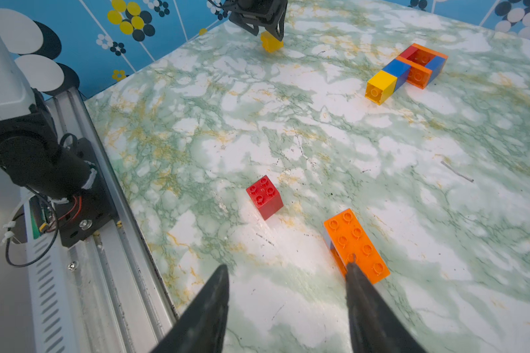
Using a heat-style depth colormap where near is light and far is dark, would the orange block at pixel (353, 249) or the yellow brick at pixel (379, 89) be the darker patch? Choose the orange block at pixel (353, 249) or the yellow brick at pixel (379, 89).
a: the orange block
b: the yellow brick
b
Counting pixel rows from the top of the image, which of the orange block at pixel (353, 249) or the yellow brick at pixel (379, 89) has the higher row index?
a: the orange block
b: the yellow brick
a
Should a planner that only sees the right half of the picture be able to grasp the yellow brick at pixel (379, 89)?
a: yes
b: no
a
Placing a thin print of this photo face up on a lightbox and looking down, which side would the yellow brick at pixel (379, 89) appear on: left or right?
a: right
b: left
a
